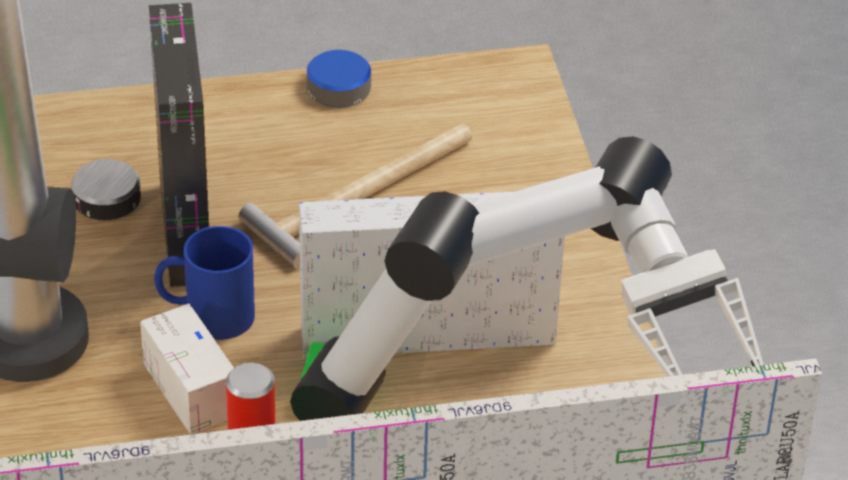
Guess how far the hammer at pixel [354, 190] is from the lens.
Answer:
311 centimeters
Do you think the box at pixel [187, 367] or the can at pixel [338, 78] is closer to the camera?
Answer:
The box
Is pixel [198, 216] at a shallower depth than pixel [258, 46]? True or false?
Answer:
True
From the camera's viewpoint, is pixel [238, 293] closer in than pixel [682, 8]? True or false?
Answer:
True
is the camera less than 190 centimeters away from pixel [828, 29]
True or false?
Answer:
False
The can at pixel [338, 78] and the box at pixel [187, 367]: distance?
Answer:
59 centimeters
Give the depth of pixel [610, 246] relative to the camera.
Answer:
308 centimeters
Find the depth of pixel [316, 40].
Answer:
446 centimeters
